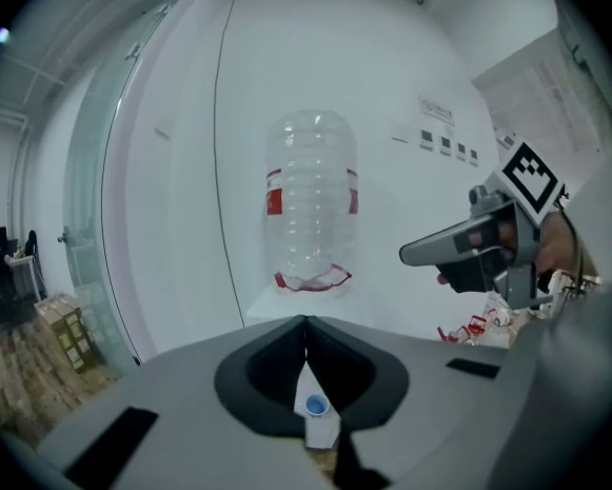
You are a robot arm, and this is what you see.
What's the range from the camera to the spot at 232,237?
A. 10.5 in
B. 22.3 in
B

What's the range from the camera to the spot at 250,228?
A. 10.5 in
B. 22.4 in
B

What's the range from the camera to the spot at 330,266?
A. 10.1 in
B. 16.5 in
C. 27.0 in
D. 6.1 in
B

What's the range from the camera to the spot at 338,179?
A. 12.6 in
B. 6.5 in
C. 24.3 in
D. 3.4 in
A

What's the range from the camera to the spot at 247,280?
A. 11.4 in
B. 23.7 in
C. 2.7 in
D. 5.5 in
B

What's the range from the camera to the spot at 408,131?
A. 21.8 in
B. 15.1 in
A

